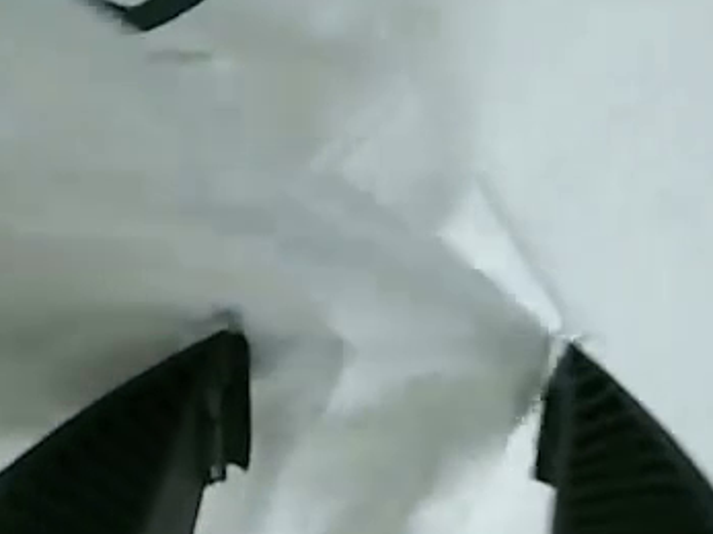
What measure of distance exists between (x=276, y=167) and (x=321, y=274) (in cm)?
1.9

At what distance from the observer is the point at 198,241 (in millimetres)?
148

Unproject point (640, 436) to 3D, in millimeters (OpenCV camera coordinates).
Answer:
(33, 20, 113)

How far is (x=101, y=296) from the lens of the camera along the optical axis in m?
0.148

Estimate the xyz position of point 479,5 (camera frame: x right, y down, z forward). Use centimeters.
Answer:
(2.0, -4.3, 15.4)

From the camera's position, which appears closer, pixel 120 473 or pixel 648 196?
pixel 120 473

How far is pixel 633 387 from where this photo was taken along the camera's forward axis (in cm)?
18.3

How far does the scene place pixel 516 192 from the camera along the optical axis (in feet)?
0.541

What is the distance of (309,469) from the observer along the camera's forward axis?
6.56 inches

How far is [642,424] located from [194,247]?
0.237 feet

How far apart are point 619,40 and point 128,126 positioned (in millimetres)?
85

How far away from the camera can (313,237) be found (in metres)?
0.151

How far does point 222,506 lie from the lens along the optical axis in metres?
0.165

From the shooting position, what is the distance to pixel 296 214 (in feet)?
0.493

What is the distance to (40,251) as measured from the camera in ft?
0.469

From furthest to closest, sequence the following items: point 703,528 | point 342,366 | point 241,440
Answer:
point 342,366
point 241,440
point 703,528

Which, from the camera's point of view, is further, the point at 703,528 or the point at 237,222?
the point at 237,222

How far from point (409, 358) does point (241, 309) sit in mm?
30

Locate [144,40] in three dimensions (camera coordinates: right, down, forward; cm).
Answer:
(-3.2, -3.5, 13.9)

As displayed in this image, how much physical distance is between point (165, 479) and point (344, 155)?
2.64 inches

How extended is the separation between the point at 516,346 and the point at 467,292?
14 mm

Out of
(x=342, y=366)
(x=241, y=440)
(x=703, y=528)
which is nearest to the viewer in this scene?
(x=703, y=528)

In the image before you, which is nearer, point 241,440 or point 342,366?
point 241,440
